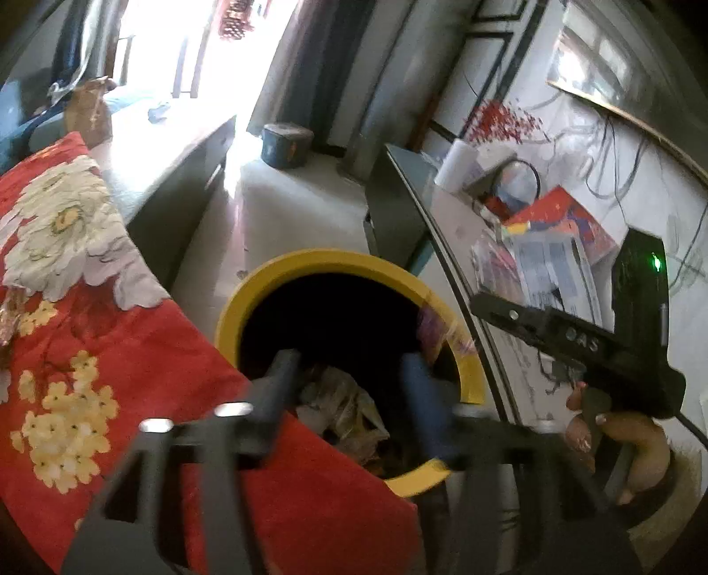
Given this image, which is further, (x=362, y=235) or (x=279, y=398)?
(x=362, y=235)

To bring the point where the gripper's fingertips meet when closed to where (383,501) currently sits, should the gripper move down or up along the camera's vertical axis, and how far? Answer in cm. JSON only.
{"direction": "down", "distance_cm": 7.2}

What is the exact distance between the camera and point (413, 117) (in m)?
1.448

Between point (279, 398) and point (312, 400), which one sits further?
point (312, 400)

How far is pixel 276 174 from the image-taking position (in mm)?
1493

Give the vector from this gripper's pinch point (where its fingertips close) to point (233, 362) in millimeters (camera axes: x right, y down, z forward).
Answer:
(-94, 22, 65)

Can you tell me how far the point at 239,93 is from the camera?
5.933 feet

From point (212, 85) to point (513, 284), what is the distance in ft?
8.581

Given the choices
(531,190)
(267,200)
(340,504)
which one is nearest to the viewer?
(340,504)

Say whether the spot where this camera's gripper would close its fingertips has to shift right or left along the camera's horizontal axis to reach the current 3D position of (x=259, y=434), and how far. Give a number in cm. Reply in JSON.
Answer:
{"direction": "left", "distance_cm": 2.5}

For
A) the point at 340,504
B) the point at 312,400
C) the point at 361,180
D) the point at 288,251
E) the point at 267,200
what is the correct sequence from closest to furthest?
the point at 340,504, the point at 312,400, the point at 288,251, the point at 267,200, the point at 361,180

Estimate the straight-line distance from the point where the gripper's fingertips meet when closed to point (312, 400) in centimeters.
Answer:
29.4

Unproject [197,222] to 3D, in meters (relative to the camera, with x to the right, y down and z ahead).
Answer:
(-0.643, -0.283, 0.977)

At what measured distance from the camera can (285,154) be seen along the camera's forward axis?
1.483 meters

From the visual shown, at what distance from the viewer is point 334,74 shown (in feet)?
4.530

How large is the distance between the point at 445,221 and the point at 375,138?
1112mm

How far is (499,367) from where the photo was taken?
40.6cm

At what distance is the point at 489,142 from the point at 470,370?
2.831 ft

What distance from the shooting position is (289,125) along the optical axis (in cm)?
152.6

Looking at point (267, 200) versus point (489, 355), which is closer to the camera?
point (489, 355)

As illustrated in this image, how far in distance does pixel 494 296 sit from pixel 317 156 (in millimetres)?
1976

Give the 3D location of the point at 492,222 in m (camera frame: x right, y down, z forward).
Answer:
(0.466, -0.226, 0.798)

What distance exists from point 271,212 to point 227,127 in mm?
482

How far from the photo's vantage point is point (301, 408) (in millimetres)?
351

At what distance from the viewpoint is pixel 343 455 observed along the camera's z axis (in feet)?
0.404

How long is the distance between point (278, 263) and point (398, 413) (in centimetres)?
26.0

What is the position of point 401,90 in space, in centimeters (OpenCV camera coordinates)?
(29.1, -116.9, 126.2)
